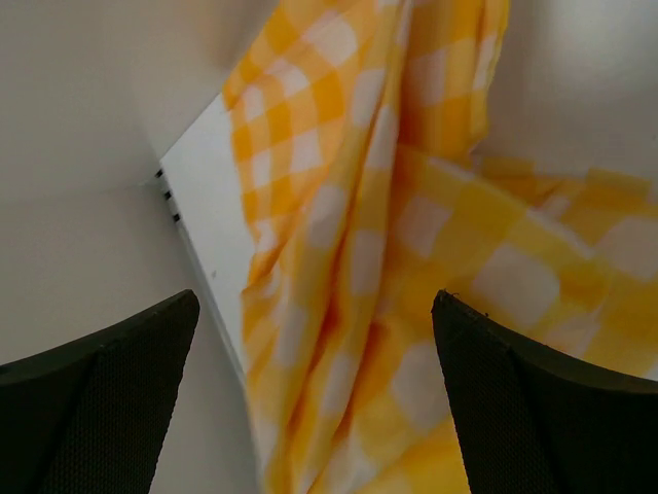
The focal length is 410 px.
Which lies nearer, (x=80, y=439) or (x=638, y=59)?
(x=80, y=439)

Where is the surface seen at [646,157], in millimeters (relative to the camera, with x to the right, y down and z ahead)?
(140, -41, 176)

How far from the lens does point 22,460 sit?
0.215 ft

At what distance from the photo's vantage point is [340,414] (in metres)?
0.166

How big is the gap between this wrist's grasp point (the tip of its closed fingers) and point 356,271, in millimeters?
25

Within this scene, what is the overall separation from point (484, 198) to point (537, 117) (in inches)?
2.80

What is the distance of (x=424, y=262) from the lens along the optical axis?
0.571ft

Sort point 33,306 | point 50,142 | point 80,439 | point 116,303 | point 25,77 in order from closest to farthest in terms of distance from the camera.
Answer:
point 80,439
point 25,77
point 50,142
point 33,306
point 116,303

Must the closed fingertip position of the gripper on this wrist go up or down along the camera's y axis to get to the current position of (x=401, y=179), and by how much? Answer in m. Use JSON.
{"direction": "up", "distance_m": 0.048}

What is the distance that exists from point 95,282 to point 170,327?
0.370 metres

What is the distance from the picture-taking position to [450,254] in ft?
0.558

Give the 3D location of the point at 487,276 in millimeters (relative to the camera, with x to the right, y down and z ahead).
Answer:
(65, 10, 164)

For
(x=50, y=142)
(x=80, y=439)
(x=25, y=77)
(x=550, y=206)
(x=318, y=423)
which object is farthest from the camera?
(x=50, y=142)

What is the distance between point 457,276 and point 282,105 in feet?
0.521

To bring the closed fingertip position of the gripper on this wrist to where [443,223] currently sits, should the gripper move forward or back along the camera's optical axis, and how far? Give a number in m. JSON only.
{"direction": "forward", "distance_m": 0.022}

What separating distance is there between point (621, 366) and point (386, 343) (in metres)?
0.096

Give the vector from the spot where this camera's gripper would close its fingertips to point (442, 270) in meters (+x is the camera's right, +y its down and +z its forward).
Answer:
(0.054, -0.008, 0.021)

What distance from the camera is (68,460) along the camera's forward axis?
76 mm

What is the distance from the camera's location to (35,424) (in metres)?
0.067

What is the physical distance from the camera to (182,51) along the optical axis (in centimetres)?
27.6

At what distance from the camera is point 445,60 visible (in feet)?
0.547

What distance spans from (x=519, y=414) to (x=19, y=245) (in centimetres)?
46.9

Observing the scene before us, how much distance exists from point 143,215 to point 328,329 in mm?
391

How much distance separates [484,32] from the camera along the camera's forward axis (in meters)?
0.161

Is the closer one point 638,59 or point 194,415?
point 638,59

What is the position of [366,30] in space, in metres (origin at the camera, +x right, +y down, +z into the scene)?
(0.018, -0.103, 0.188)

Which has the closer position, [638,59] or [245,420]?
[638,59]
